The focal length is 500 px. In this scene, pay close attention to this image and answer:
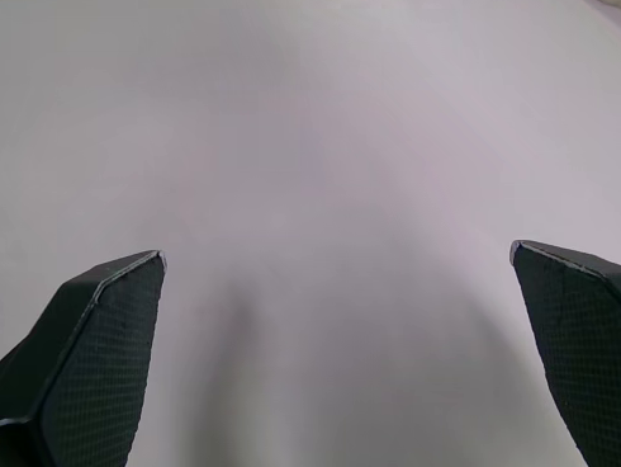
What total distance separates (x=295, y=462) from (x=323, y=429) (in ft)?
0.037

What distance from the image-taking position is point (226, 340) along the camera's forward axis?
13.7cm

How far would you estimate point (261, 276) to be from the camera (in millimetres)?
151

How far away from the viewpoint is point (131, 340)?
0.272 ft

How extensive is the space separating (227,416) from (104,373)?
6.2 cm

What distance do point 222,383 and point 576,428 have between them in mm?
82

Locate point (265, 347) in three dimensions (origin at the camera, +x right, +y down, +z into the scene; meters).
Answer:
(-0.013, 0.032, 0.139)

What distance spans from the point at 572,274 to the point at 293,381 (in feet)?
0.260

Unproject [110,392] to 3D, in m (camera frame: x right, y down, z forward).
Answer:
(-0.030, 0.024, 0.073)

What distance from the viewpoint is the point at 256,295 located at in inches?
5.80

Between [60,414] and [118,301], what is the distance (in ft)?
0.069

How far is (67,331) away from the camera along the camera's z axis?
0.211ft

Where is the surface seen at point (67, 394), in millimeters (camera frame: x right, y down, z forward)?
(-30, 20, 61)

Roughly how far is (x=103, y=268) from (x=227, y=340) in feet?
0.198

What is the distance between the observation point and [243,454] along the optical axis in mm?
122

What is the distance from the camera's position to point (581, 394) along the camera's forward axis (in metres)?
0.080

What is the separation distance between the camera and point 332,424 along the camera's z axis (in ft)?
0.430

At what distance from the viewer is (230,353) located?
13.6 cm
